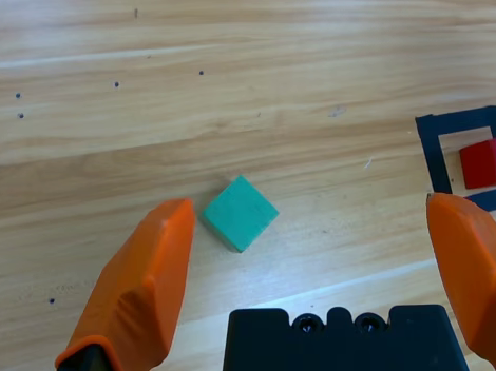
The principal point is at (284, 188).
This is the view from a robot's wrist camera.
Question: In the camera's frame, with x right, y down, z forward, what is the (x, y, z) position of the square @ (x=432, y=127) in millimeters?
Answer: (140, -59, 394)

